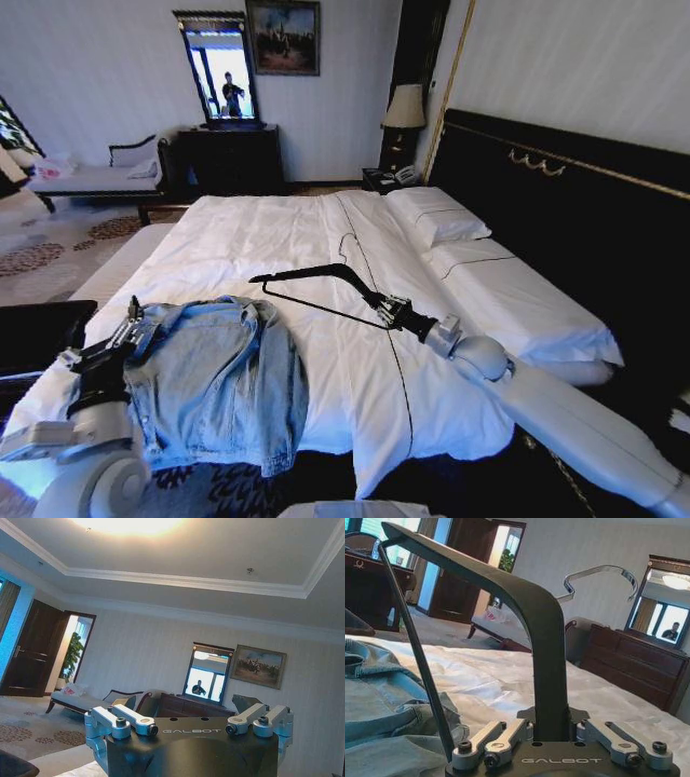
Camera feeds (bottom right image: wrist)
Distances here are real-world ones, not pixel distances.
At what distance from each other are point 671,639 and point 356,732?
3401 millimetres

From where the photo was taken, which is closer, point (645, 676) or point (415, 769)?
point (415, 769)

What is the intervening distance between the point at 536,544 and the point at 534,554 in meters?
0.173

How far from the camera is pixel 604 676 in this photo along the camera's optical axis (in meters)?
3.281

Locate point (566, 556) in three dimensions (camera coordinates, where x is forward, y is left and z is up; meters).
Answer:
(4.347, -0.741, 1.367)

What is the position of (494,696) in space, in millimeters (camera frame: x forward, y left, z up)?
(1027, 79, -172)

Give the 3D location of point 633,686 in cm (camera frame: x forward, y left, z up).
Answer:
(305.0, -125.8, -41.7)

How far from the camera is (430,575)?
5.380 m

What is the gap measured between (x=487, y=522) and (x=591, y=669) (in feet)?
11.801

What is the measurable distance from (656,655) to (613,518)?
6.740 feet

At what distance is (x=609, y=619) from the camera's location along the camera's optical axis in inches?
149.56

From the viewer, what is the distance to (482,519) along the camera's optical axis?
536.0 centimetres

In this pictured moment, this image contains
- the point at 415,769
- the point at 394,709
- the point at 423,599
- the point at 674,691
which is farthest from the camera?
the point at 423,599

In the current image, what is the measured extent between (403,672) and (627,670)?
106.80 inches

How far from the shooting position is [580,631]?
3.492 m

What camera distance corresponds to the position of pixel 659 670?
288.4 centimetres

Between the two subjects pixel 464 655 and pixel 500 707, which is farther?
pixel 464 655

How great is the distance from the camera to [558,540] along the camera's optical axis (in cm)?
446.8

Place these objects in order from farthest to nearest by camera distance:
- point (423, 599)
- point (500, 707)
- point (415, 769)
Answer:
1. point (423, 599)
2. point (500, 707)
3. point (415, 769)

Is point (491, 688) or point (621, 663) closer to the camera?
point (491, 688)

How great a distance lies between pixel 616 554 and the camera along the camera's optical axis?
3795 mm

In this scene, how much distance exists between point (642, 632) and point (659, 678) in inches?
30.49

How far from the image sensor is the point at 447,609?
559.0 cm
